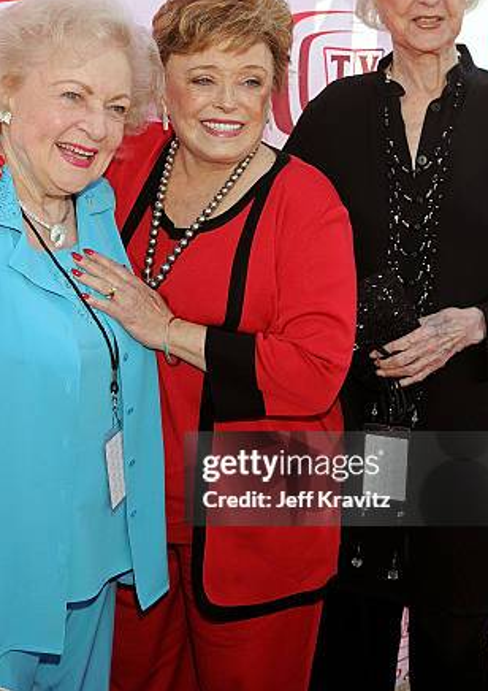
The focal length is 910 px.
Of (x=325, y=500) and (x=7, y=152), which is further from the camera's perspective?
(x=325, y=500)

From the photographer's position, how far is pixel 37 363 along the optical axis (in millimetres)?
1457

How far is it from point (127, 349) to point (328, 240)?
0.43 meters

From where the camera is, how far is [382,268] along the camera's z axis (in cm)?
202

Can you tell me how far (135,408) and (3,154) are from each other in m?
0.51

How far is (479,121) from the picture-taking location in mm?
2020

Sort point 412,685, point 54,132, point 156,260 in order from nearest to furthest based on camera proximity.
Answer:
point 54,132, point 156,260, point 412,685

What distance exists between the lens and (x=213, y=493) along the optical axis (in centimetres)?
183

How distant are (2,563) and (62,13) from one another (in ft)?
3.04

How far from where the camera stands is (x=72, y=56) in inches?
59.8

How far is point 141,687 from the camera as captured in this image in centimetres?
209

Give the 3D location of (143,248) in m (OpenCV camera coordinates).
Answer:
(-0.20, -0.20, 1.83)

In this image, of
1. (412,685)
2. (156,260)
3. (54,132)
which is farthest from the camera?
(412,685)

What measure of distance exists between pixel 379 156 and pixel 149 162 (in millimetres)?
516

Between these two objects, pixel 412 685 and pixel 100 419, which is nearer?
pixel 100 419

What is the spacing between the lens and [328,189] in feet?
5.96

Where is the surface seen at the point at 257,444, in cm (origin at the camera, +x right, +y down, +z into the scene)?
(3, 20, 183)

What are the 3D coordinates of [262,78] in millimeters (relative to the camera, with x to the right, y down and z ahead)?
(35, -518, 1759)

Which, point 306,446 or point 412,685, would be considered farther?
point 412,685

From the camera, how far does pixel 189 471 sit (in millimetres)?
1840

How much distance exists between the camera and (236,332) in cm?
175

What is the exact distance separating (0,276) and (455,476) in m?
1.19

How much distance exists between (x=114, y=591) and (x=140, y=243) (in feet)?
2.30
